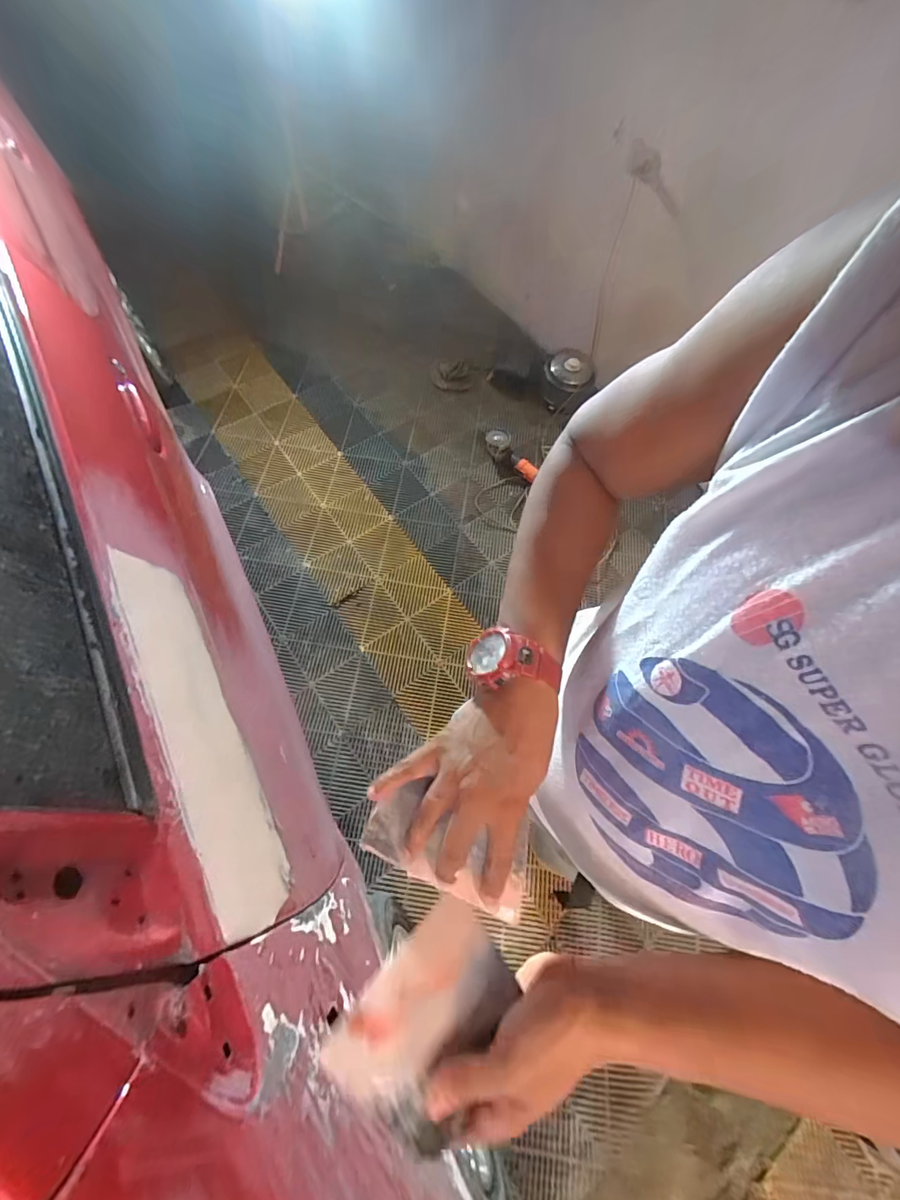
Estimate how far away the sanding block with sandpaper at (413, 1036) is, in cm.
31.8
